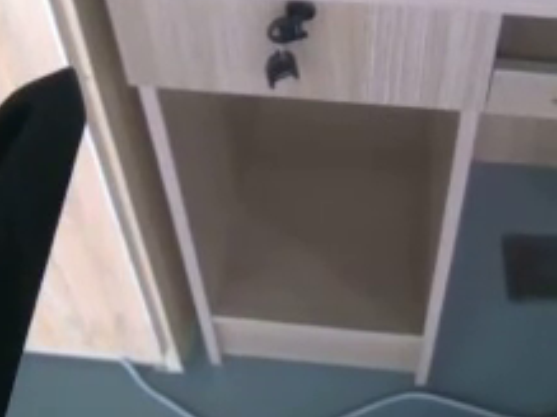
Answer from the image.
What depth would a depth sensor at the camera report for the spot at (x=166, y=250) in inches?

Approximately 35.0 in.

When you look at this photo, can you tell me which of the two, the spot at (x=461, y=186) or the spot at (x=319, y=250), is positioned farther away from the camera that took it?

The spot at (x=319, y=250).

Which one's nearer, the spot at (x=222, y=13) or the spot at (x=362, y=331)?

The spot at (x=222, y=13).

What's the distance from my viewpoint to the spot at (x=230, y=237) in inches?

Approximately 40.0 in.

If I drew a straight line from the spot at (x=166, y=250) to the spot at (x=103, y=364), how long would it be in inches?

Approximately 10.2 in.

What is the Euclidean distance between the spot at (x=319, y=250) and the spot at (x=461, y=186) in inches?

Approximately 12.8 in.

